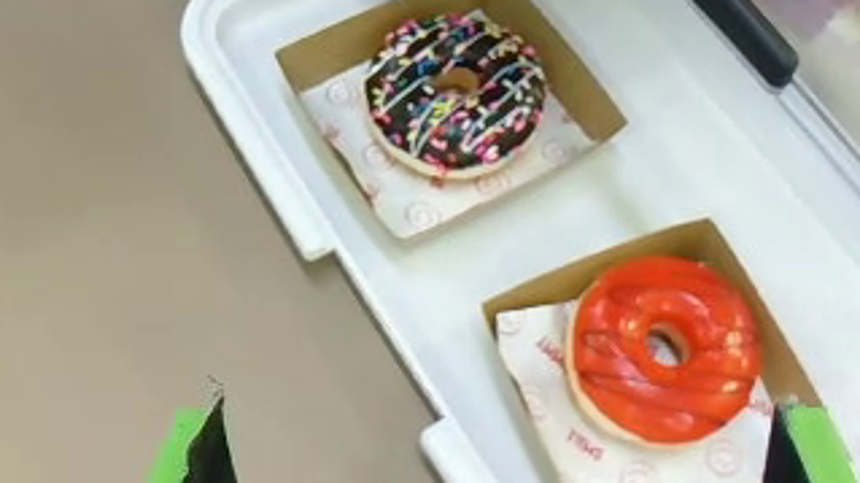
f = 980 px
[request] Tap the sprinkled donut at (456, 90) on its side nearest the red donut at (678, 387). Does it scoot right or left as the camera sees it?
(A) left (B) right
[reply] (A) left
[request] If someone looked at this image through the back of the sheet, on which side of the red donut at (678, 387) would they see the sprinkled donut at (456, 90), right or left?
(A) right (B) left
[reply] (A) right
